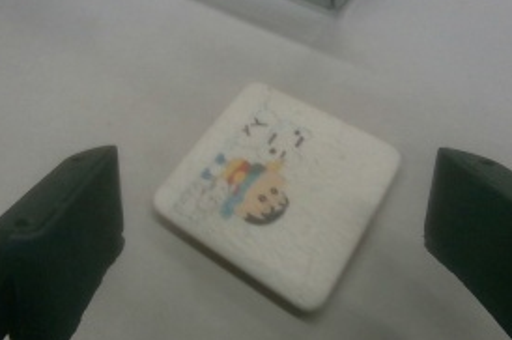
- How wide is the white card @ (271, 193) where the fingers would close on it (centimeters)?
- 5.8 centimeters
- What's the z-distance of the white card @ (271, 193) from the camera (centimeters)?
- 12.6 centimeters
